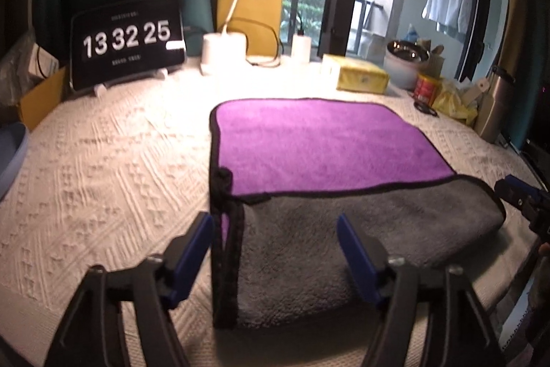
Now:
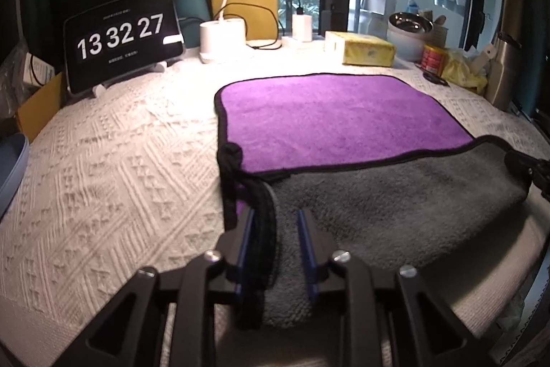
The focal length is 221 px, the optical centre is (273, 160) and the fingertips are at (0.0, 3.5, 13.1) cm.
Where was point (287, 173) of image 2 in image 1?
[268, 196]
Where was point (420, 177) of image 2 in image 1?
[392, 208]
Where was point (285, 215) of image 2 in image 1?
[261, 234]
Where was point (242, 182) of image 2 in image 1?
[226, 203]
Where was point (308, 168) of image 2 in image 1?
[288, 193]
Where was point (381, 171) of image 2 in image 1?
[355, 201]
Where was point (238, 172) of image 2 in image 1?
[224, 194]
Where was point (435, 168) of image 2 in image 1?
[408, 200]
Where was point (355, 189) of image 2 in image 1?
[328, 215]
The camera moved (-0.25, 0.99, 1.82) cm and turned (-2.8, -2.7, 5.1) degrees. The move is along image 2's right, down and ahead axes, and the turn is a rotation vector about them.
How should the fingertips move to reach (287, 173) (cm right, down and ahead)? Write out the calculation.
Same point in image 1: (268, 196)
Lens distortion: small
Corrected for the turn = (268, 196) rotated by (2.8, 2.7, -5.1) degrees = (281, 185)
Disparity in y = 185 - 173 = 12 px
Pixels from centre = 185 - 160 = 25 px
Depth = (focal length * move down - pixels from centre * move ahead) / disparity = (221 * 0.99 - 25 * 1.82) / 12 = (218.79 - 45.5) / 12 = 173.29 / 12 = 14.4 cm
Right of the camera = (x - centre x) * depth / focal length = (287 - 273) * 14.4 / 221 = 0.9 cm
Down from the camera = (y - centre y) * depth / focal length = (173 - 160) * 14.4 / 221 = 0.8 cm
Offset = (right, down, depth) - fingertips = (0.9, 0.8, 14.4) - (0.0, 3.5, 13.1) = (0.9, -2.7, 1.3) cm
Between the fingers? no
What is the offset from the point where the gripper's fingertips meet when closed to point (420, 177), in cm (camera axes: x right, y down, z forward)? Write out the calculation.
Same point in image 1: (392, 208)
Lens distortion: too large to triangulate
Estimated depth ≈ 14.2 cm
Right of the camera ≈ 11.3 cm
Down from the camera ≈ 1.3 cm
Offset = (right, down, depth) - fingertips = (11.3, 1.3, 14.2) - (0.0, 3.5, 13.1) = (11.3, -2.2, 1.1) cm
Between the fingers? no
